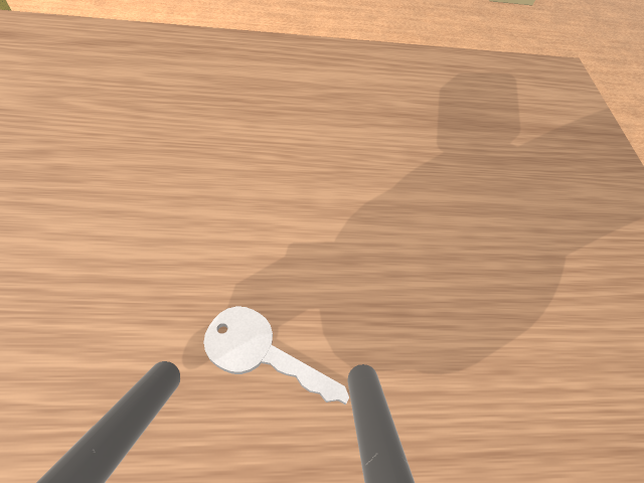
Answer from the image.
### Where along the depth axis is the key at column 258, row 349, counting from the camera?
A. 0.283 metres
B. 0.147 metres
B

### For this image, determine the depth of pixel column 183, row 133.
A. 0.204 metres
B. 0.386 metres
A

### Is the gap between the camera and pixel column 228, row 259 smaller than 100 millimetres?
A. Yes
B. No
B

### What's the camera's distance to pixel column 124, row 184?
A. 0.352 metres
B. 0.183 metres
B

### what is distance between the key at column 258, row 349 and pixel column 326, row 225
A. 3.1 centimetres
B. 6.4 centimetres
B

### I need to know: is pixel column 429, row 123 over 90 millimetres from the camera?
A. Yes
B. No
A

